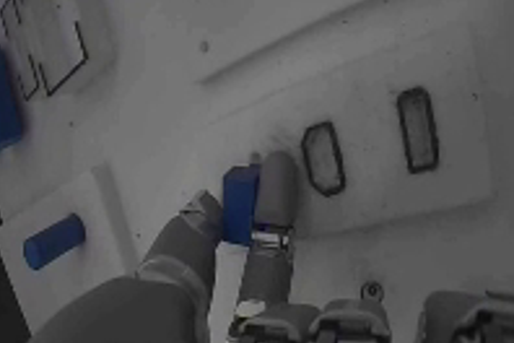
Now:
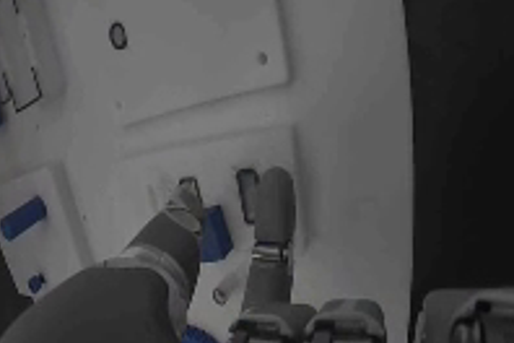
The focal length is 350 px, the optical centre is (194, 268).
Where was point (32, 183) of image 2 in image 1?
[66, 197]
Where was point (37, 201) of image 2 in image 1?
[73, 219]
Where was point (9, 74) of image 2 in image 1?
[38, 54]
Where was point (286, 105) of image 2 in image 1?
[450, 4]
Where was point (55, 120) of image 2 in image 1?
[100, 106]
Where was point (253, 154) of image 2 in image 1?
[415, 71]
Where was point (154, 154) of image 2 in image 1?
[262, 103]
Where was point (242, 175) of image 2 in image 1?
[405, 101]
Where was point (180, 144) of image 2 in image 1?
[303, 80]
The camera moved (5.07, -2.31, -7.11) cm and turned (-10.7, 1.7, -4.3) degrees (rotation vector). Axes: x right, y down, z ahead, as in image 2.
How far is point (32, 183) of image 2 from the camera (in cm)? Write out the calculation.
Same point in image 1: (66, 197)
Lens distortion: too large to triangulate
Depth by eye ≈ 26.4 cm
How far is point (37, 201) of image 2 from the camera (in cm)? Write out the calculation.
Same point in image 1: (73, 219)
Lens distortion: too large to triangulate
Depth by eye ≈ 26.2 cm
